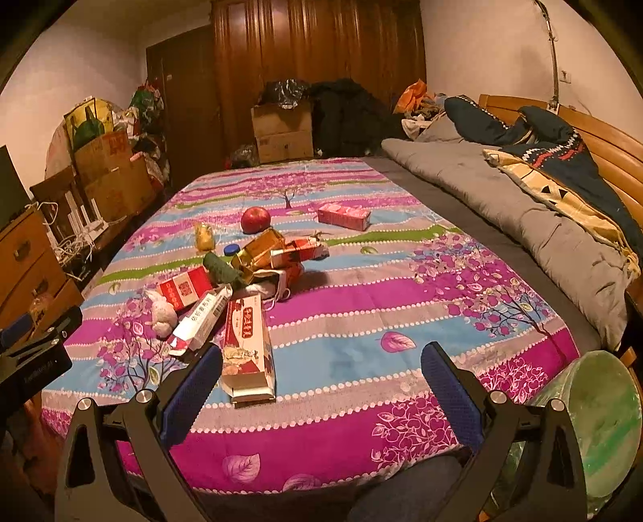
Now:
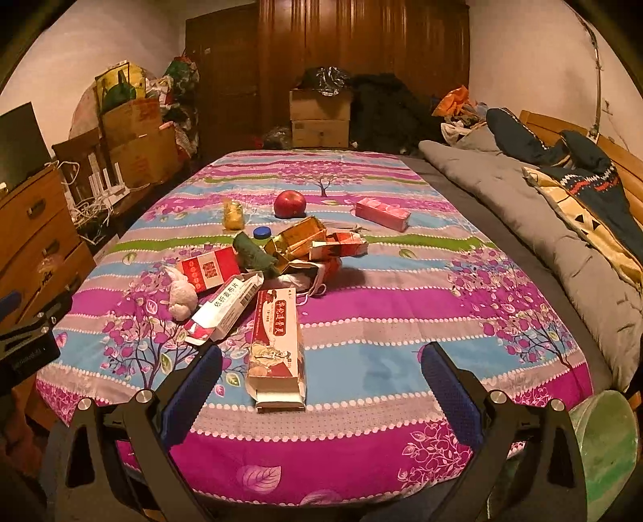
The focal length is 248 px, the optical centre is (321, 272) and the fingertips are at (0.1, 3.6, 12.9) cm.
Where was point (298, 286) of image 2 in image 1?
[264, 294]
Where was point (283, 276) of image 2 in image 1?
[250, 286]
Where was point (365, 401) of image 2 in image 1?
[330, 388]
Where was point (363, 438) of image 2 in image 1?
[332, 422]
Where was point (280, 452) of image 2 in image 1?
[258, 442]
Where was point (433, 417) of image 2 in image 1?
[399, 398]
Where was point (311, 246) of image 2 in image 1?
[270, 255]
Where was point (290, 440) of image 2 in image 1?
[264, 429]
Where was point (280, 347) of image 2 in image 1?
[248, 347]
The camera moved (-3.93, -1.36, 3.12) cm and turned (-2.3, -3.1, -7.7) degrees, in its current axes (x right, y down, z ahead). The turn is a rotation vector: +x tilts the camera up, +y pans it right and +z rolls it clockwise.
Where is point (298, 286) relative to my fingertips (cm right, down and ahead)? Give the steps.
Same point in image 1: (264, 294)
Lens distortion: small
With the camera's turn undone = (264, 294) rotated by (2.3, 3.1, 7.7) degrees = (276, 277)
Parallax in x = 276 - 298 = -22 px
Pixels from centre = 276 - 321 = -45 px
Depth = (focal length * move right - pixels from centre * move ahead) / parallax = (248 * (-3.93) - (-45) * 3.12) / (-22) = (-974.64 - (-140.4)) / (-22) = -834.24 / (-22) = 37.9 cm
Right of the camera = (x - centre x) * depth / focal length = (298 - 321) * 37.9 / 248 = -3.5 cm
Down from the camera = (y - centre y) * depth / focal length = (286 - 272) * 37.9 / 248 = 2.1 cm
Offset = (right, down, depth) - fingertips = (-3.5, 2.1, 37.9) - (0.1, 3.6, 12.9) = (-3.6, -1.5, 25.0) cm
Between the fingers? no
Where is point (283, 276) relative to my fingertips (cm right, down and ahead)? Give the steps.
Same point in image 1: (250, 286)
Lens distortion: too large to triangulate
Estimated depth: about 38.0 cm
Right of the camera: about -6.0 cm
Down from the camera: about 0.6 cm
Offset = (right, down, depth) - fingertips = (-6.0, 0.6, 38.0) - (0.1, 3.6, 12.9) = (-6.1, -3.0, 25.1) cm
Between the fingers? no
